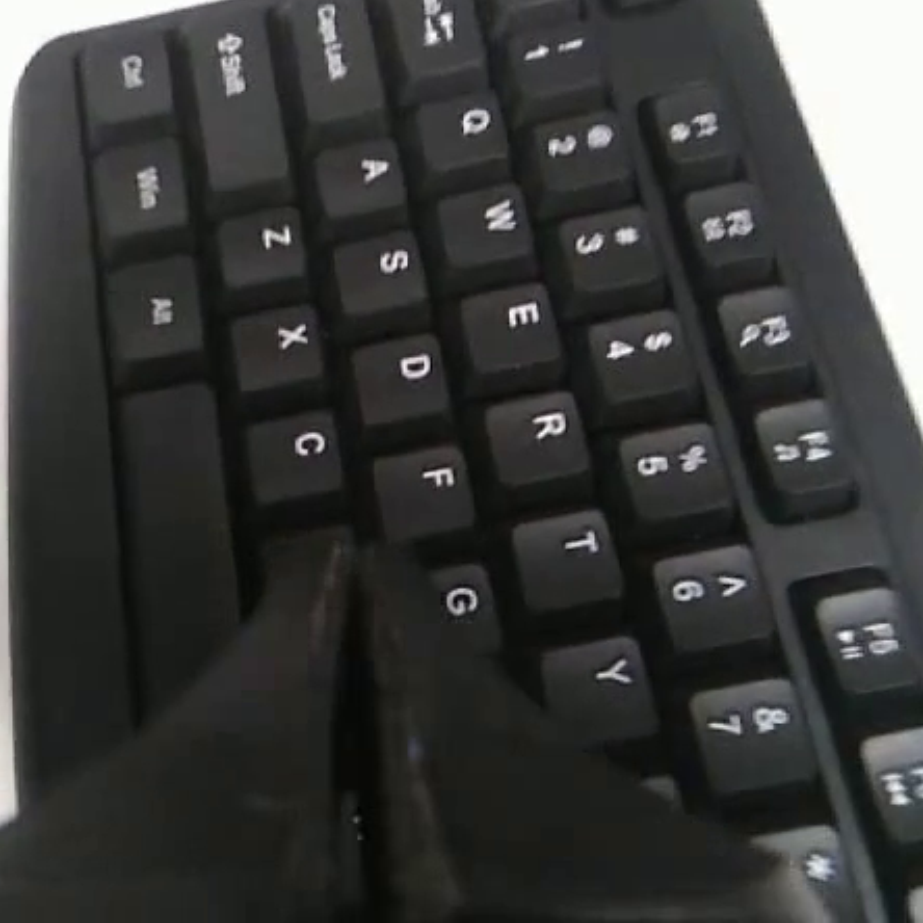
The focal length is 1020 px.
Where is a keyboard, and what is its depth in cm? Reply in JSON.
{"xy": [506, 321], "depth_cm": 16.6}
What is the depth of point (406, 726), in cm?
7.6
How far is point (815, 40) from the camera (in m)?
0.20
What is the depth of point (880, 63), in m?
0.20
